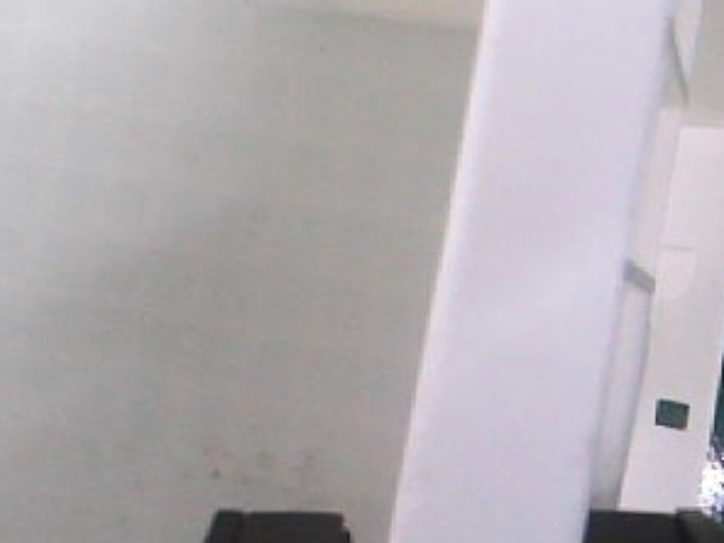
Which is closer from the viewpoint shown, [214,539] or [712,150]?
[214,539]

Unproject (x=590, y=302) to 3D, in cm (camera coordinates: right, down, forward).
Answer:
(1.7, 0.2, 8.9)

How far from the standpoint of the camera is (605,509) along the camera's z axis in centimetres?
9.9

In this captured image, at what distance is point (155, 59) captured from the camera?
35.4cm

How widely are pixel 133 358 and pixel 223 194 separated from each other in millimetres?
54

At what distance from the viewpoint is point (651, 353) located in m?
0.311

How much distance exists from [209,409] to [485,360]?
26.2 centimetres

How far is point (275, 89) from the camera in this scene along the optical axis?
0.344m

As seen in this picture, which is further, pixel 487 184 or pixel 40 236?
pixel 40 236

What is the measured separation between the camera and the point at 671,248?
336mm

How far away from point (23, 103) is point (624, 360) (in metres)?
0.303

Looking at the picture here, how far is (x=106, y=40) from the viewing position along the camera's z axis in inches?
14.12

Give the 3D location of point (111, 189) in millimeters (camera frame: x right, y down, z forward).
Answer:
(-72, -24, 356)

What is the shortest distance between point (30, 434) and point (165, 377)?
0.143 ft

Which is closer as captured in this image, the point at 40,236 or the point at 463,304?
the point at 463,304

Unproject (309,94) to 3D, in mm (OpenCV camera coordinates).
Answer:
(-15, -50, 341)

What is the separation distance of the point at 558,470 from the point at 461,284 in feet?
0.051

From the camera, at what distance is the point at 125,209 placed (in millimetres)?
355

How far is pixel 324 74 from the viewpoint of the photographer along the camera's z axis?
0.340 metres

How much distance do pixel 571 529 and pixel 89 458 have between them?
28.2cm

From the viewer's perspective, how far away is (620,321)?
9.1cm
